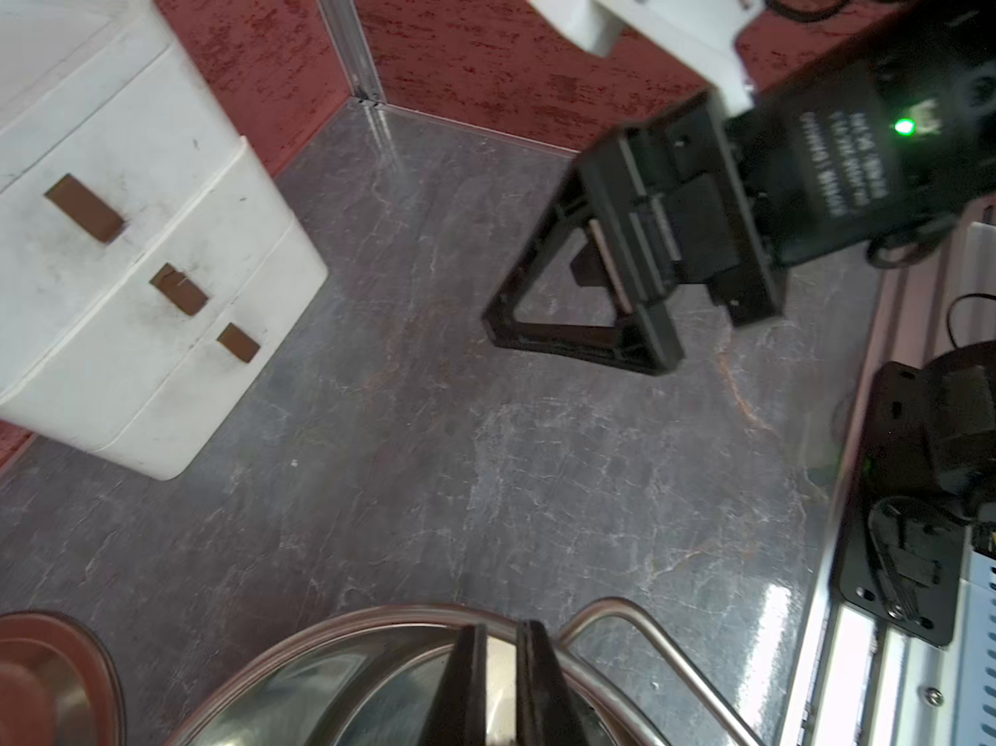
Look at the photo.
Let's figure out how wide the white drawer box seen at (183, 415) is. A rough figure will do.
62 millimeters.
